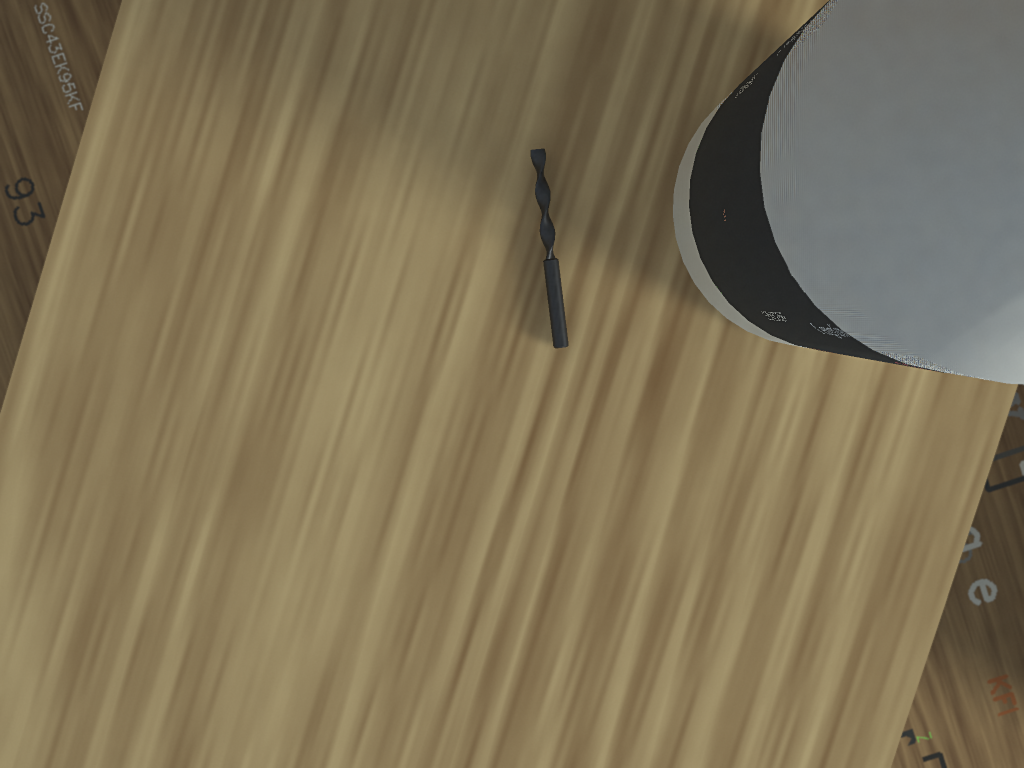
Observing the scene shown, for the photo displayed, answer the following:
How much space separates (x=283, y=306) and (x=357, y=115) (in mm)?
56

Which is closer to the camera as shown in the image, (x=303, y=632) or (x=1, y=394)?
(x=303, y=632)

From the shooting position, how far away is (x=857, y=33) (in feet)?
0.748

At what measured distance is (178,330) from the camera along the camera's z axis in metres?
0.425

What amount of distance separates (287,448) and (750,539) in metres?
0.131

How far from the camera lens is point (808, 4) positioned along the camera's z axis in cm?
42.0

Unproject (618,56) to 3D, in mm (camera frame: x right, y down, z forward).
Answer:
(29, -89, 421)

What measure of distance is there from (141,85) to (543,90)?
0.360 feet

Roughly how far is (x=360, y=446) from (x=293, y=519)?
0.091 ft

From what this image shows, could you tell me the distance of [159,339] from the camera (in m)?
0.426

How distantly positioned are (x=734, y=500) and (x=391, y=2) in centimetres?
16.6

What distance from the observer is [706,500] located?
16.84 inches

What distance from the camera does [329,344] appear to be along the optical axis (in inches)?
16.75

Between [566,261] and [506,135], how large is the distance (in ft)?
0.125

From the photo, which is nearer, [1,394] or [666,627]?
[666,627]

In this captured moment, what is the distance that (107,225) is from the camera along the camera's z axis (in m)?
0.424

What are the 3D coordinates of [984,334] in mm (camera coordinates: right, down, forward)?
(69, -7, 226)

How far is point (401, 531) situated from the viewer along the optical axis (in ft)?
1.406

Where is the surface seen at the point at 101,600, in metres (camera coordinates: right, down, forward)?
(-0.114, 0.060, 0.430)

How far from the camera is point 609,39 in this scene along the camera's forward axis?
0.421m
